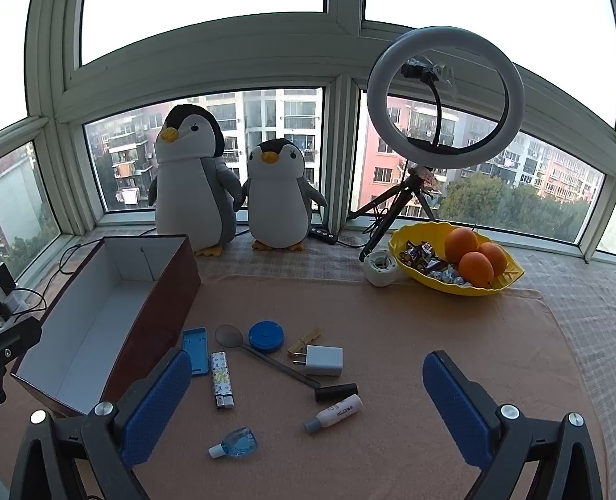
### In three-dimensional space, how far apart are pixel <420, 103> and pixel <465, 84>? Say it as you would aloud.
five inches

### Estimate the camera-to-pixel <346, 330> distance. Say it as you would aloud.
sixteen inches

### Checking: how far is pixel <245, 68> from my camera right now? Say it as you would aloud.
sixteen inches

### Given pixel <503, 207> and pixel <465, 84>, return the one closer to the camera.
pixel <465, 84>

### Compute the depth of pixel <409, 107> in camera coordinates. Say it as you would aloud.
twenty inches

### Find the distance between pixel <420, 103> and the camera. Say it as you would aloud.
nineteen inches

